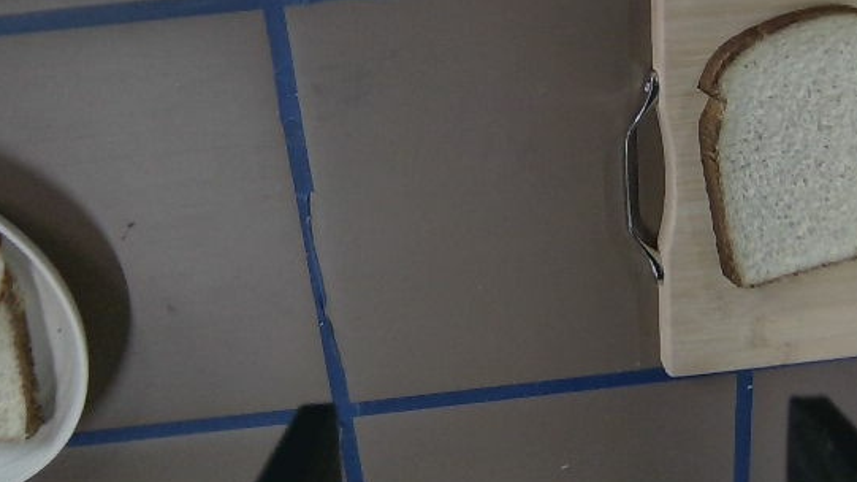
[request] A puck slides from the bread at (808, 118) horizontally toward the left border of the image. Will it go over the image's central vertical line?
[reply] Yes
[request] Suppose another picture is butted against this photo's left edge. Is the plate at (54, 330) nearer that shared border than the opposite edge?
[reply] Yes
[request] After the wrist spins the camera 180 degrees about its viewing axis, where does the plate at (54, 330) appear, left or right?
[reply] Right
